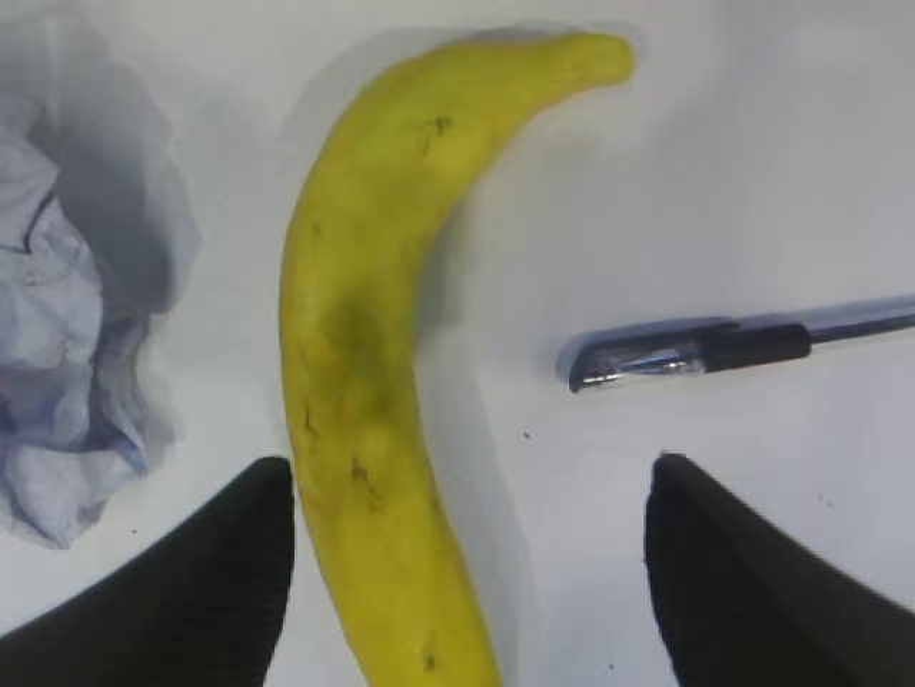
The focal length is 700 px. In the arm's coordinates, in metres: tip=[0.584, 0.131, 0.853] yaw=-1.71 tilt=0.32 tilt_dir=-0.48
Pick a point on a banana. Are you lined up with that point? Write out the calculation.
Banana: pixel (402, 156)
Going straight down, the gripper lands at: (438, 416)
Gap right in the picture ≈ -0.011 m
Gap up in the picture ≈ 0.064 m
Picture right, in the arm's axes = (cos(yaw), sin(yaw)) = (cos(-1.71), sin(-1.71)) = (-0.139, -0.990)
Picture up, in the arm's axes = (-sin(yaw), cos(yaw)) = (0.990, -0.139)
Move = gap right × picture right + gap up × picture up = -0.011 × (-0.139, -0.990) + 0.064 × (0.990, -0.139) = (0.065, 0.002) m
Goal = tip + move = (0.584, 0.131) + (0.065, 0.002) = (0.649, 0.133) m
Length of the move = √(0.065² + 0.002²) = 0.065 m
Lined up (within 0.02 m)? 0.065 ≥ 0.02, so no
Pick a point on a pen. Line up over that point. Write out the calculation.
Pen: pixel (732, 344)
Going straight down, the gripper lands at: (438, 416)
Gap right in the picture ≈ 0.079 m
Gap up in the picture ≈ 0.020 m
Picture right, in the arm's axes = (cos(yaw), sin(yaw)) = (cos(-1.71), sin(-1.71)) = (-0.139, -0.990)
Picture up, in the arm's axes = (-sin(yaw), cos(yaw)) = (0.990, -0.139)
Move = gap right × picture right + gap up × picture up = 0.079 × (-0.139, -0.990) + 0.020 × (0.990, -0.139) = (0.009, -0.081) m
Goal = tip + move = (0.584, 0.131) + (0.009, -0.081) = (0.593, 0.050) m
Length of the move = √(0.009² + (-0.081)²) = 0.081 m
Lined up before the move (within 0.02 m)? 0.081 ≥ 0.02, so no
